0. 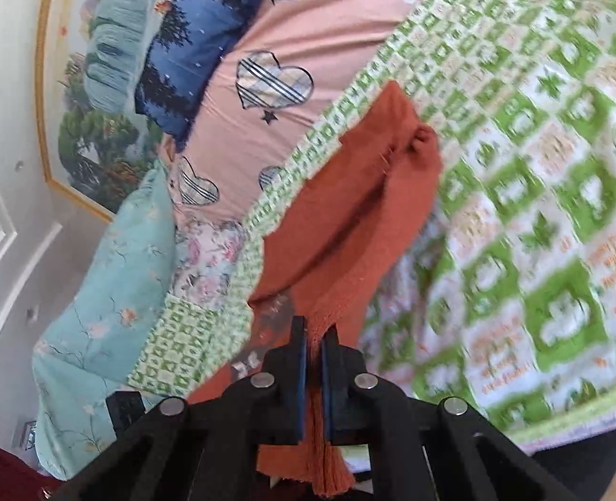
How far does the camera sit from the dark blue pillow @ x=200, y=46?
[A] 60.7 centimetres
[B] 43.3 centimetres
[A]
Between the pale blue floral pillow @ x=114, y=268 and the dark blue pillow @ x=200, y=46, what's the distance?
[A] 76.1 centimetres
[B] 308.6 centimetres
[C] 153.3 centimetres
[A]
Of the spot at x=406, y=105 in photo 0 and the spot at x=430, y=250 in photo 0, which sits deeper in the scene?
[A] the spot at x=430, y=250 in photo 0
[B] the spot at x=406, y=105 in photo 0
[B]
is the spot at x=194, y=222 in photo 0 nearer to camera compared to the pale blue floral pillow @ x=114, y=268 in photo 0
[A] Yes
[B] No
[B]
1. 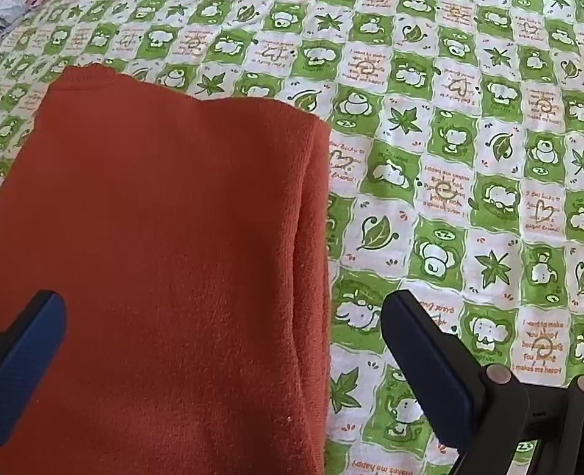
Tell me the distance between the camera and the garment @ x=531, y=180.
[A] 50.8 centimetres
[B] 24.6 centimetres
[B]
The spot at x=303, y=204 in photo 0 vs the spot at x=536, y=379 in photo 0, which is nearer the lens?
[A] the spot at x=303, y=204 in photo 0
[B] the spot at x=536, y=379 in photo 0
[B]
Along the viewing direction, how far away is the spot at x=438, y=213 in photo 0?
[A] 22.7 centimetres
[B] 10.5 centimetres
[A]
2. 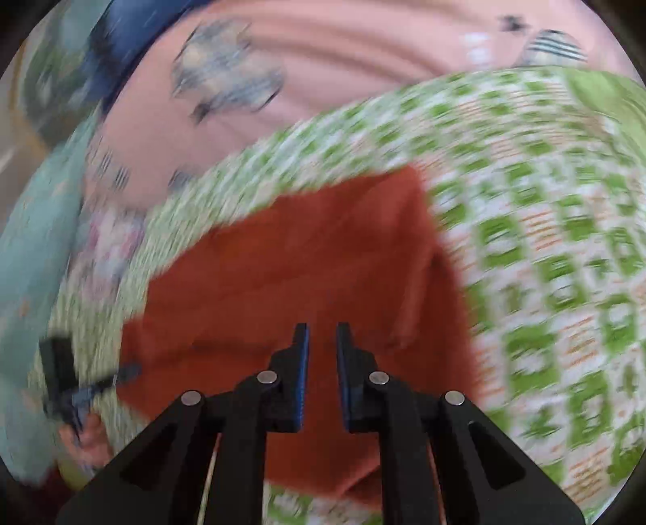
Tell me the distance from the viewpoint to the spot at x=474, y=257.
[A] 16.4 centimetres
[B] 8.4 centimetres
[A]
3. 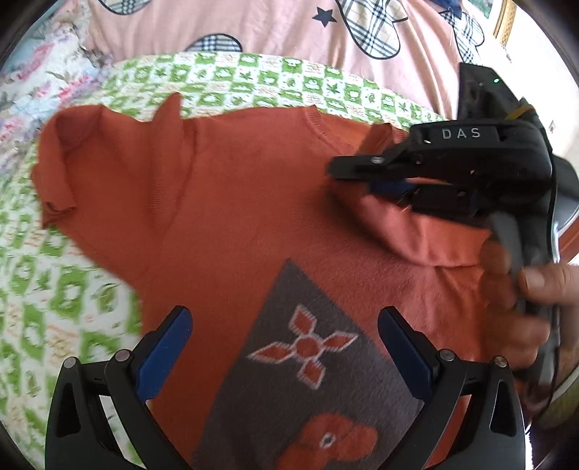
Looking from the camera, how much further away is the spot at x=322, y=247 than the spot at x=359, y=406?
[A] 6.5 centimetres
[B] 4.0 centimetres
[A]
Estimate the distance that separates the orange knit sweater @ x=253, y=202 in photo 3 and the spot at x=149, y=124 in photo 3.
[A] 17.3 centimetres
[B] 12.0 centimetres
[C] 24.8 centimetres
[A]
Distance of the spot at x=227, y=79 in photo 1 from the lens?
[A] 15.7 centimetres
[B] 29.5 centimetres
[B]
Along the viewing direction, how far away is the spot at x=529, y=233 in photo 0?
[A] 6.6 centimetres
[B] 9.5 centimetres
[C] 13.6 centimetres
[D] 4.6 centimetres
[C]
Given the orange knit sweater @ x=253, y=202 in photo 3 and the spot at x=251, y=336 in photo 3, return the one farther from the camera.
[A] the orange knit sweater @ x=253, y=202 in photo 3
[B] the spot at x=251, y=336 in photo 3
[A]
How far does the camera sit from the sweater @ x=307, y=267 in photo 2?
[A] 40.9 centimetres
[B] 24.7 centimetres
[B]
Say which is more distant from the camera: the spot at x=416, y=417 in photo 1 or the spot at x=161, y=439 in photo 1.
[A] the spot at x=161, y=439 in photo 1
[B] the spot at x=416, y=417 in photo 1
[B]
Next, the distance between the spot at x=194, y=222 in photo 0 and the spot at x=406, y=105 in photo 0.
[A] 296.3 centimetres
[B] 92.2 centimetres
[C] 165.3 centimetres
[B]
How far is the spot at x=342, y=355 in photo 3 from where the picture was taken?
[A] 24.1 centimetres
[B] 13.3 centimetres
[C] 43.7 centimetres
[B]
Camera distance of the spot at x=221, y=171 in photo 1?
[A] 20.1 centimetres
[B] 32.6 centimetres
[A]
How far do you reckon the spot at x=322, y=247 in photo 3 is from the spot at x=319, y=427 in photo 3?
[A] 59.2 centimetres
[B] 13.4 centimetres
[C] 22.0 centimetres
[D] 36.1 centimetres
[B]
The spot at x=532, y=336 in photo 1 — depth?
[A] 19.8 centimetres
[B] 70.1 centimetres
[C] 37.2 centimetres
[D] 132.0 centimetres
[A]
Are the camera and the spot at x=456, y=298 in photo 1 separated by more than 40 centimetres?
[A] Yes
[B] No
[B]
